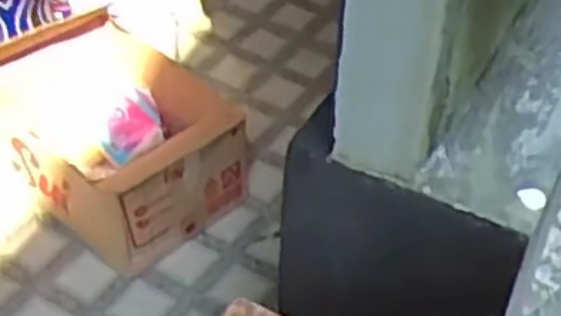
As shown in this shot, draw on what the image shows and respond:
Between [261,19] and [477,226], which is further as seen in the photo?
[261,19]

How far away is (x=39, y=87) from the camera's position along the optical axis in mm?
1421

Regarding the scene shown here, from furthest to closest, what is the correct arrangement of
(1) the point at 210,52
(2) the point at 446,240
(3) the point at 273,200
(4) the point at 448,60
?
(1) the point at 210,52 > (3) the point at 273,200 > (2) the point at 446,240 > (4) the point at 448,60

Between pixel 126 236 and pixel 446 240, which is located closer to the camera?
pixel 446 240

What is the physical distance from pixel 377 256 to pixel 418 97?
167mm

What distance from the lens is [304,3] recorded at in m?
1.818

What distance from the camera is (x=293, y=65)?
1739 millimetres

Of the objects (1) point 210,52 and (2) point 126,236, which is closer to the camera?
(2) point 126,236

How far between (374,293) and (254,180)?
2.255 ft

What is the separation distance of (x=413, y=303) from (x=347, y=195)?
115mm

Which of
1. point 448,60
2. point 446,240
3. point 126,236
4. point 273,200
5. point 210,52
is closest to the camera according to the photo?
point 448,60

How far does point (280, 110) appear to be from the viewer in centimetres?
161.9

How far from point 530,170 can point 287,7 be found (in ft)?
3.724

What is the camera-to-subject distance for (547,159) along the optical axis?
29.27 inches

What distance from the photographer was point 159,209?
4.267 ft

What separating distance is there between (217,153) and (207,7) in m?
0.575

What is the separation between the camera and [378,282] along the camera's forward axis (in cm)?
78.4

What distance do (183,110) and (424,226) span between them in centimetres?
78.1

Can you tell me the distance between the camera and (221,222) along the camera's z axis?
1.417 meters

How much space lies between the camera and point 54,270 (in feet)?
4.471

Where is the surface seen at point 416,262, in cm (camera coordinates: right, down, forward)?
(11.3, 8.7, 75.6)

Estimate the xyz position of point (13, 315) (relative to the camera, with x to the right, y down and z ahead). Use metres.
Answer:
(-0.370, 0.218, 1.305)

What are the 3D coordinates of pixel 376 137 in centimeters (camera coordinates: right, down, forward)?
(7.4, -1.6, 70.3)
